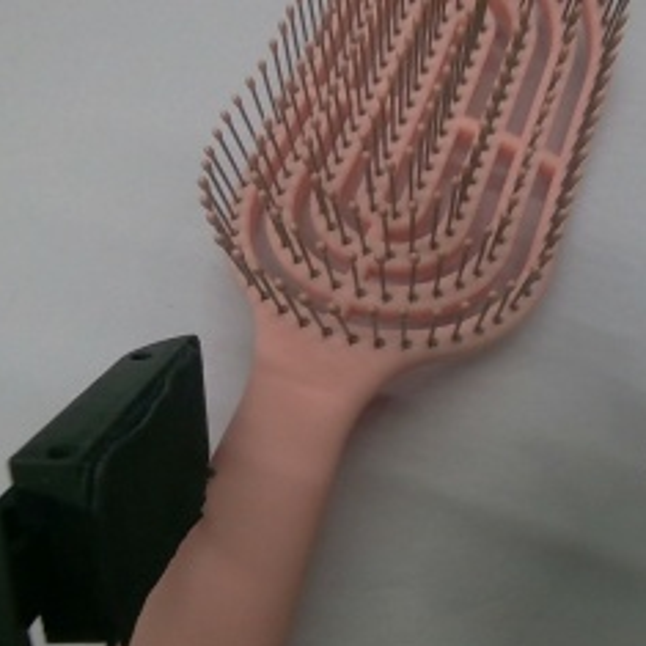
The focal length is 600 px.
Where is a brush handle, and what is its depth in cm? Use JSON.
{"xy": [218, 611], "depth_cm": 8.5}
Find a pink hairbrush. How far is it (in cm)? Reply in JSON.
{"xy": [323, 171], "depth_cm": 14.0}
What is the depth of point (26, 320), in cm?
13.6
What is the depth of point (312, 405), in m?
0.113
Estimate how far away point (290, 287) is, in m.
0.128
